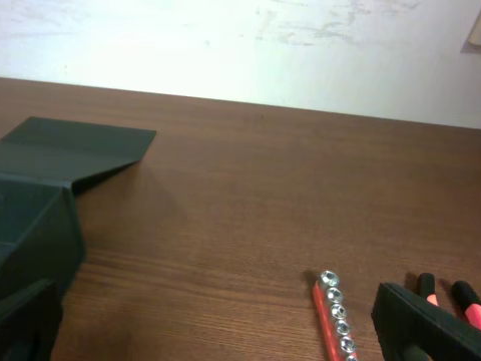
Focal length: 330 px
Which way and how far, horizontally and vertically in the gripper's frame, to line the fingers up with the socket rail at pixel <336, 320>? 91 mm right, 130 mm down
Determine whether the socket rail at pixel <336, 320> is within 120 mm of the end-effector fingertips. nope
